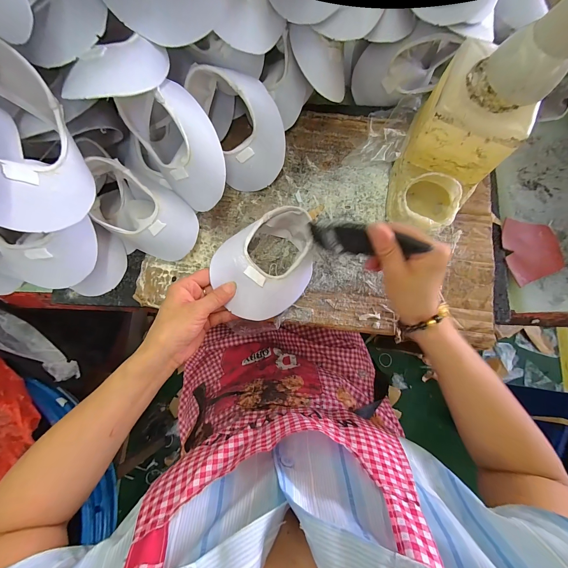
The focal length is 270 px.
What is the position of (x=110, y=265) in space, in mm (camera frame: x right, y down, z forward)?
(-239, -25, 369)

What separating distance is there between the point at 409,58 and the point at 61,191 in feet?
1.60

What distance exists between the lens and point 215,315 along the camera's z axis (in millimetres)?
324

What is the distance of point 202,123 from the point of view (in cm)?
29.9

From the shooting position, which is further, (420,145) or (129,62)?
(420,145)

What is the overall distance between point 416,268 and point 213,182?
0.24 m

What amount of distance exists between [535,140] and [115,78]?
1.891 ft

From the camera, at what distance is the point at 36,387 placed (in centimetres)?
50.0

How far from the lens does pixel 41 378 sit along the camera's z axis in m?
0.51

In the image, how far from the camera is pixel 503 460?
27.5cm

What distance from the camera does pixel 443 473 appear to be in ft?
0.83

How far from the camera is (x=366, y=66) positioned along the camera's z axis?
0.39m

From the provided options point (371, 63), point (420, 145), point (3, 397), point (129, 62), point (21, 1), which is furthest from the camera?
point (3, 397)

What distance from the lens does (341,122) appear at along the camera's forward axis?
416 millimetres

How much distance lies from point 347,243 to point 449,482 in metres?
0.25

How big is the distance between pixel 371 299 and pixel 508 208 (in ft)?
0.83

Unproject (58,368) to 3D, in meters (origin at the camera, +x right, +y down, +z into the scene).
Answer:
(-0.439, 0.164, 0.524)

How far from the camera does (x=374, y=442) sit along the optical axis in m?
0.25

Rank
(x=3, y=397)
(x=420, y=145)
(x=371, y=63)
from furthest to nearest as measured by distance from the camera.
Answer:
1. (x=3, y=397)
2. (x=371, y=63)
3. (x=420, y=145)

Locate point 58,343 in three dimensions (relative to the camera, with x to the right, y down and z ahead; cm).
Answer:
(-40.1, 10.5, 47.7)

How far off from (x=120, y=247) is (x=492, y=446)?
50.7cm

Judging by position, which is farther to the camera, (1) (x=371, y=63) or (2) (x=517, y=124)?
(1) (x=371, y=63)
